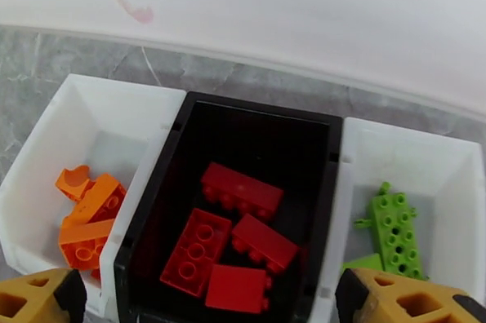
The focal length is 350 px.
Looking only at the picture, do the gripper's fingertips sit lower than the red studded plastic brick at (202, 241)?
Yes.
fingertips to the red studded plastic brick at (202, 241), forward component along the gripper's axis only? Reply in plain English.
Counting only the direction the gripper points, the red studded plastic brick at (202, 241) is ahead of the jaw tips by 11.9 cm.
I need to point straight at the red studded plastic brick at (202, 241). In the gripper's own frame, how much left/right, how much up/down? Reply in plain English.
The sideways and vertical offset from the gripper's axis to the red studded plastic brick at (202, 241) is 0.6 cm to the left and 10.8 cm down.
